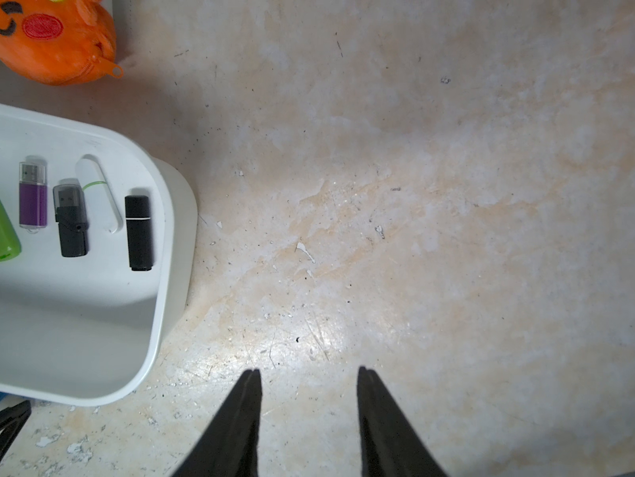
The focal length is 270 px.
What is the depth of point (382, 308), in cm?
22.9
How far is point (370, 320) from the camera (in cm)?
23.1
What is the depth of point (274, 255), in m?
0.227
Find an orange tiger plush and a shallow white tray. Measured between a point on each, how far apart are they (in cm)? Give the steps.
Orange tiger plush: at (52, 38), depth ≈ 16.6 cm
Shallow white tray: at (41, 325), depth ≈ 21.7 cm
Offset in the image plane ≈ 19.0 cm
Depth offset = 21.7 - 16.6 = 5.1 cm
Distance = √(offset in the image plane² + depth offset²) = √(19.0² + 5.1²) = 19.7 cm
